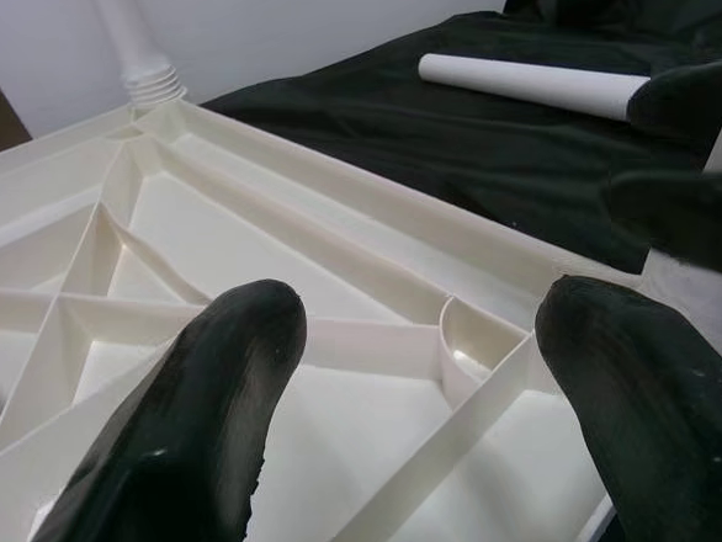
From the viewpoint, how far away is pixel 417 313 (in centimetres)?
24.3

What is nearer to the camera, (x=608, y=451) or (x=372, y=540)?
(x=608, y=451)

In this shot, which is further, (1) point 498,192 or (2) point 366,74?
(2) point 366,74

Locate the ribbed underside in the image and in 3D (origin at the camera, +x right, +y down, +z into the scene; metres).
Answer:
(349, 288), at (-0.006, 0.010, 0.276)

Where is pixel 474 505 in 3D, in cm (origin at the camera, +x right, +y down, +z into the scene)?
(4.0, 8.1, 17.0)

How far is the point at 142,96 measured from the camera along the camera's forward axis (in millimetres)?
480

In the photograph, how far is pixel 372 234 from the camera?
0.301m

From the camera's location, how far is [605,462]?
0.075 m

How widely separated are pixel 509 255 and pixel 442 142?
0.635 feet

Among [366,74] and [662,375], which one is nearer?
[662,375]

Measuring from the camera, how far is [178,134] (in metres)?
0.462

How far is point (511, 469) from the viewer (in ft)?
0.579

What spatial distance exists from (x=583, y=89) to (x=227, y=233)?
29.9cm

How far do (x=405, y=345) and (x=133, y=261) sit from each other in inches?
7.34

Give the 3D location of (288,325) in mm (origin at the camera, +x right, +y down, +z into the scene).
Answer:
(-13, 10, 91)

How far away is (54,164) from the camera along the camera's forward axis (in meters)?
0.373

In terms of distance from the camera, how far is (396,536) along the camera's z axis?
16.6 centimetres
